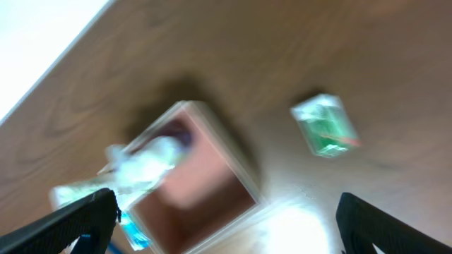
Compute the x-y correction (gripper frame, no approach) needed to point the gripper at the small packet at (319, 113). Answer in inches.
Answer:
Move the gripper 5.8 inches to the right and 2.4 inches down.
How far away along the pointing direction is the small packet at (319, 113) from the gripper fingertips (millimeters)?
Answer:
264 millimeters or so.
